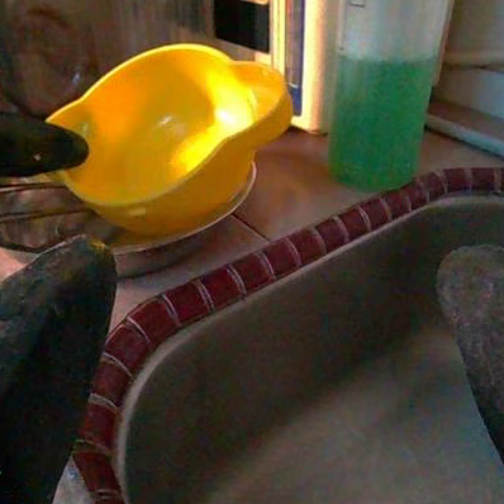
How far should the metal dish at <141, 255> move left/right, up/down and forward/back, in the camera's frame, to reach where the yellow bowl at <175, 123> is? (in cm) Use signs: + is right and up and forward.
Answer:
(1, 8, 5)
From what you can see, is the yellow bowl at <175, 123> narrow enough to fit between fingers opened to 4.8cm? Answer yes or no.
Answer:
No.
